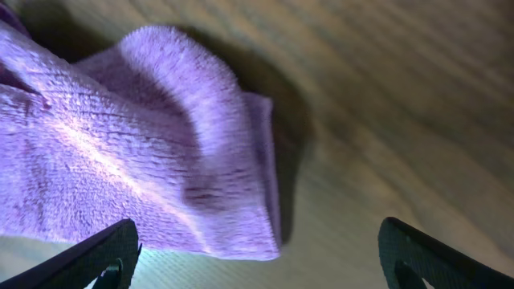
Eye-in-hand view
### Tell me how much farther the gripper must advance to line up with the cloth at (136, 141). No need to be exact.
approx. 4 centimetres

### how to center the jaws on the cloth? left or right, up or down, how much
No need to be exact.
left: 6 centimetres / up: 2 centimetres

